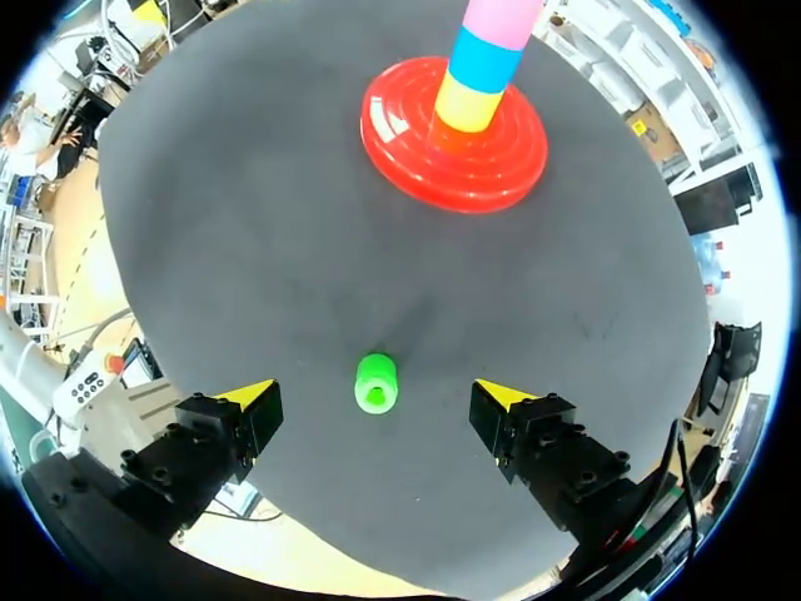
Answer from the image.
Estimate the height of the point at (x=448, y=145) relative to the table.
2.2 cm
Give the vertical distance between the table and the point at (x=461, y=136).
2.2 cm
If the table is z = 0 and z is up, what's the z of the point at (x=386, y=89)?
2.1 cm
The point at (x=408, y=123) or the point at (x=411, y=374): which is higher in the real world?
the point at (x=408, y=123)
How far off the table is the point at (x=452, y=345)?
0.0 cm
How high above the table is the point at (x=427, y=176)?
2.1 cm
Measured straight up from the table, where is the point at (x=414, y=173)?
2.0 cm
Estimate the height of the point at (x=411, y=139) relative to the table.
2.2 cm
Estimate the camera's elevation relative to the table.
19.0 cm
